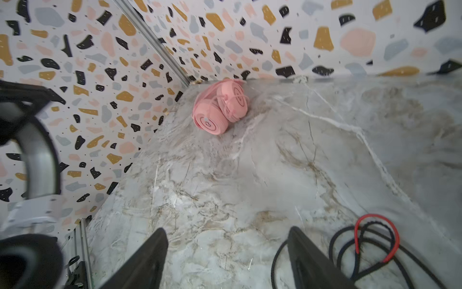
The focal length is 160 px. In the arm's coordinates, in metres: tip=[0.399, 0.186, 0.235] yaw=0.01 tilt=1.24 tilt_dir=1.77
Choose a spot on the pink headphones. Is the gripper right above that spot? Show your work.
Pink headphones: at (220, 103)
Spot straight below the gripper: (298, 270)
Error right in the image ~ -0.082 m
Error up in the image ~ 0.319 m
Image right, in the arm's axes = (cos(yaw), sin(yaw)) = (cos(0.01), sin(0.01)) = (1.000, 0.010)
Image up, in the arm's axes = (-sin(yaw), cos(yaw)) = (-0.010, 1.000)
Move = error right * image right + error up * image up = -0.082 * (1.000, 0.010) + 0.319 * (-0.010, 1.000) = (-0.085, 0.318) m
New position = tip + move = (0.399, 0.186) + (-0.085, 0.318) = (0.314, 0.504) m
Distance to move = sqrt((-0.085)**2 + 0.318**2) = 0.329 m
Lined up (within 0.02 m)? 0.329 >= 0.02, so no
